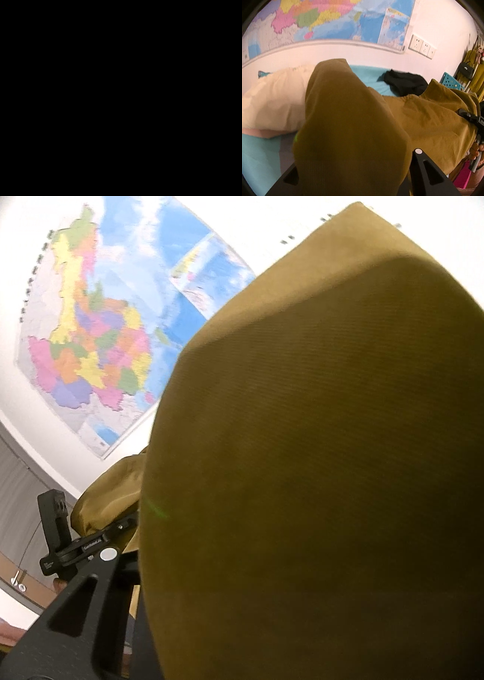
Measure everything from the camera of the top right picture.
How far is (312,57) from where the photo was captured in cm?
29.3

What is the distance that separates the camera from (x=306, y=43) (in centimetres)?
24.1

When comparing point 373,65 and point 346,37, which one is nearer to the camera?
point 346,37

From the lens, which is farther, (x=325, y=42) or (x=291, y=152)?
(x=325, y=42)

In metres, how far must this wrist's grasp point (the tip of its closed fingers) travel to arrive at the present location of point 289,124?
0.14

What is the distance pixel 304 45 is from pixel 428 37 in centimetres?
60.6

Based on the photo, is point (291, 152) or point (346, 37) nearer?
point (291, 152)

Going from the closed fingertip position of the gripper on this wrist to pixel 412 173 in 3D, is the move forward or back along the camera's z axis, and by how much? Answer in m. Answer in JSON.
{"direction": "back", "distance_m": 0.078}

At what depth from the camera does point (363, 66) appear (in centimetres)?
38.2

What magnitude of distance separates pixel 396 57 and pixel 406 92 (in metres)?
0.19

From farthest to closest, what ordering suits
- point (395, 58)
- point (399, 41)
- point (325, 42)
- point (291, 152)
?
point (395, 58), point (399, 41), point (325, 42), point (291, 152)

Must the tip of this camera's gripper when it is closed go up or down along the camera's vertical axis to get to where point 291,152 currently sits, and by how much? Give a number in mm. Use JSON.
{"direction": "down", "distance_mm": 72}

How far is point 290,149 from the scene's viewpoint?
135 millimetres

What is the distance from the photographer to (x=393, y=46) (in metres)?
0.35

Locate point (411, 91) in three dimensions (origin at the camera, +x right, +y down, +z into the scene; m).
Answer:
(0.204, -0.049, 0.353)

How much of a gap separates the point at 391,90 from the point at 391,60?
0.544 ft

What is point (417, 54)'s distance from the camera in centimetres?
39.7

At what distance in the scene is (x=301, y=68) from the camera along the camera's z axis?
0.800 feet

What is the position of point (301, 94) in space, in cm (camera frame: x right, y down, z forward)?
(-13.5, -1.8, 17.0)

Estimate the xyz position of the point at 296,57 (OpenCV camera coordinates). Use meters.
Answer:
(-0.259, -0.179, 0.262)

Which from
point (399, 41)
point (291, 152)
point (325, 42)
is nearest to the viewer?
point (291, 152)

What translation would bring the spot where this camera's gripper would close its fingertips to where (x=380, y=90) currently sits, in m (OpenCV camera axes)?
(0.061, -0.080, 0.197)

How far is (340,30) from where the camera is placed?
9.87 inches

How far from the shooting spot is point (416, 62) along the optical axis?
1.421ft

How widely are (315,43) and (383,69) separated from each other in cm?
32.2

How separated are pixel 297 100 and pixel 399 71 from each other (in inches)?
18.57

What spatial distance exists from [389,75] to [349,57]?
189 millimetres
